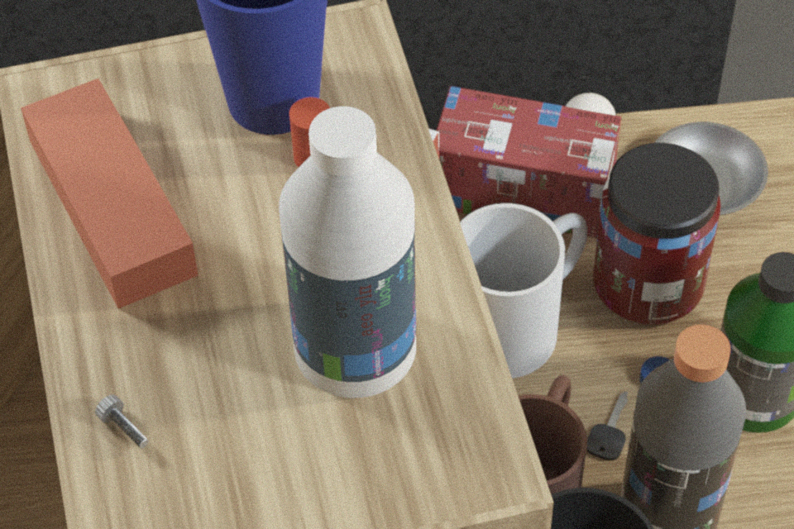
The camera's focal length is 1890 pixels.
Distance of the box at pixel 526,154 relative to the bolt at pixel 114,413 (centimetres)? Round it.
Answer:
45 cm
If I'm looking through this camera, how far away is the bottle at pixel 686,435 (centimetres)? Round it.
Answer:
108 cm
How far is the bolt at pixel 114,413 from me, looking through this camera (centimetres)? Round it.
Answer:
96 cm
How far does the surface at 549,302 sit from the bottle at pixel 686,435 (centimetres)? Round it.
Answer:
18 cm
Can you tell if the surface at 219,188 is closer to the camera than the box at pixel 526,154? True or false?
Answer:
true
